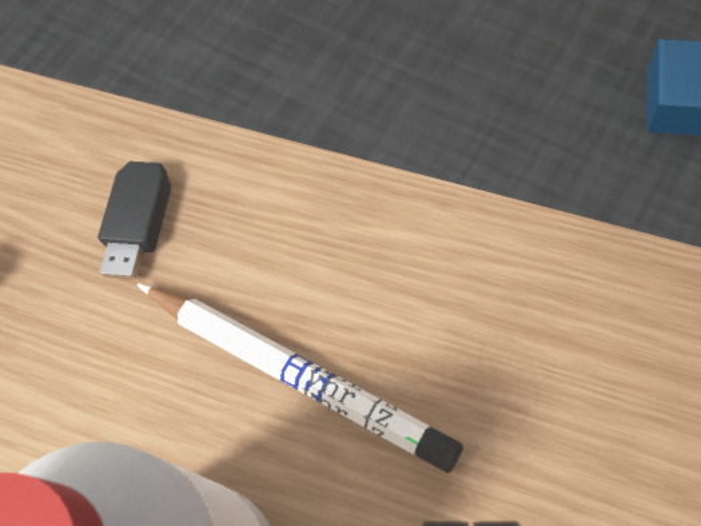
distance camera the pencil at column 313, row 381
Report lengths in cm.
23.6 centimeters
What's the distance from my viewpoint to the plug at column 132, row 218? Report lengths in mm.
269 millimeters
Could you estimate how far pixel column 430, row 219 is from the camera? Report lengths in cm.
26.5 centimeters
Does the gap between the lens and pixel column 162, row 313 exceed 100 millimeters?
yes
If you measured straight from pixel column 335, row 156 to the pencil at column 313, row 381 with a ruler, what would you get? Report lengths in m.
0.089 meters
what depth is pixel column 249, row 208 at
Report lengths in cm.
27.6 centimeters
